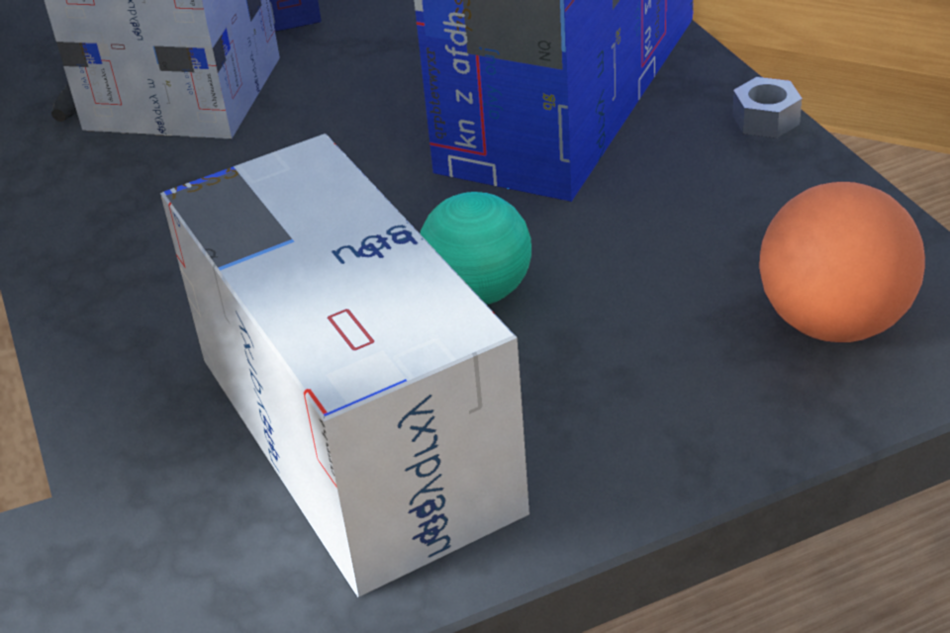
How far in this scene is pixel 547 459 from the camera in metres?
0.484

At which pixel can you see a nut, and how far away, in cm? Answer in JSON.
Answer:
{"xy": [766, 107], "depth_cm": 61.4}

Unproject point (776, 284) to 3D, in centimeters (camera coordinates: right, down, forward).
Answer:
(10.5, -1.1, 49.8)

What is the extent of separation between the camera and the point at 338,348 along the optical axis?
416mm

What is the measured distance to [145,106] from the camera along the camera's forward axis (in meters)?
0.647

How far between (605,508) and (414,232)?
0.109 meters

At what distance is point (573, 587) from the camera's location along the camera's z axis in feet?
1.466

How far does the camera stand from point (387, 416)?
1.334 feet

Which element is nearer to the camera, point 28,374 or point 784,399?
point 784,399

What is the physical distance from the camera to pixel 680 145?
2.037 ft

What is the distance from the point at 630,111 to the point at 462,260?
15.9cm

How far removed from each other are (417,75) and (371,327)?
0.285m

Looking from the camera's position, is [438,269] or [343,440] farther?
[438,269]

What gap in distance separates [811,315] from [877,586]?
44.98 inches

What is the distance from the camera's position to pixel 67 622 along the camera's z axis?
44.6 cm

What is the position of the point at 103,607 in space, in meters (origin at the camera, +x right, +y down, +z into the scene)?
(-0.117, 0.091, 0.449)

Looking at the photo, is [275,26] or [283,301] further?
[275,26]

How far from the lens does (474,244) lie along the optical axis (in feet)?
1.703
